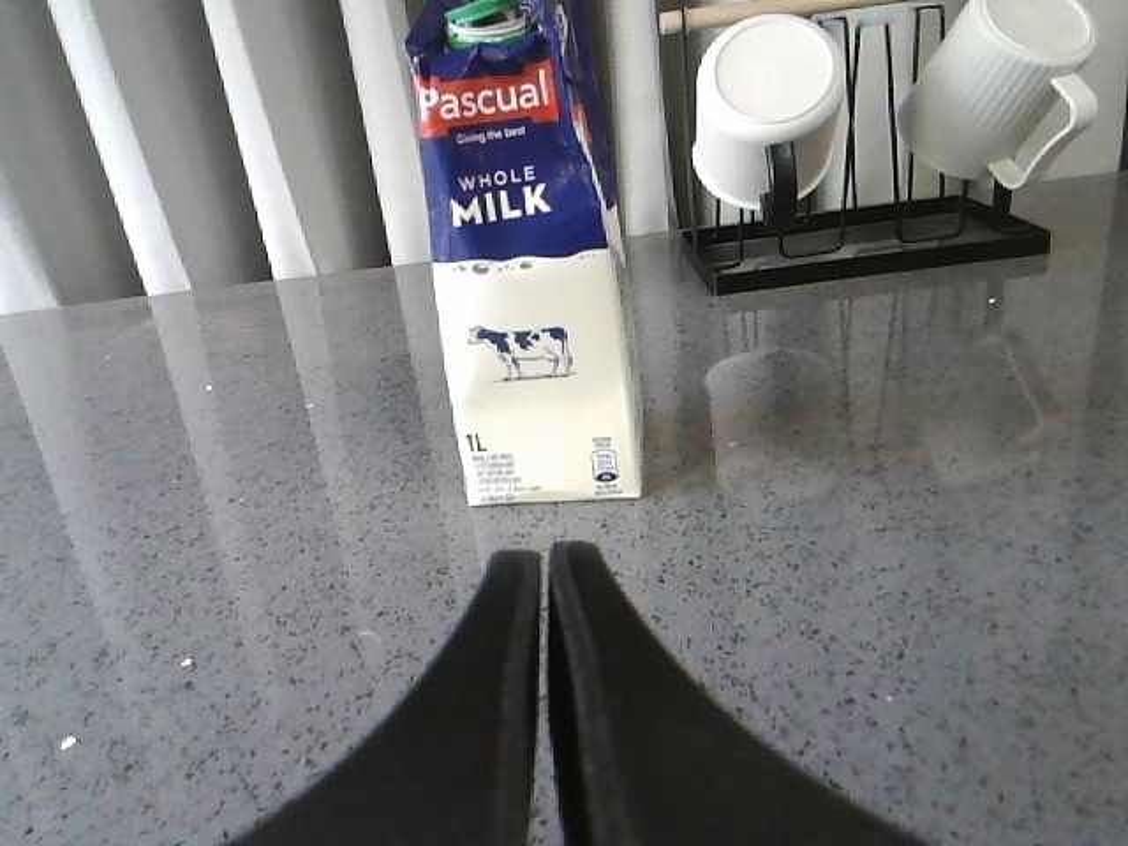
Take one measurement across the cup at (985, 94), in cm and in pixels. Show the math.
True span ≈ 10.9 cm
Edges: (910, 94), (1093, 94)
Span in pixels = 1093 - 910 = 183 px
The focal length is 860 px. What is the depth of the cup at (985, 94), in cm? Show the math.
Distance from the camera = focal length * true span / span in pixels = 860 * 10.9 / 183 = 51.2 cm
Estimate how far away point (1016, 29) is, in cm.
50.5
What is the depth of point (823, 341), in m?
0.497
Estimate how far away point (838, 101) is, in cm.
51.0
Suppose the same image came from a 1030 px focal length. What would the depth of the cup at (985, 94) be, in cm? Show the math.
Distance from the camera = focal length * true span / span in pixels = 1030 * 10.9 / 183 = 61.3 cm
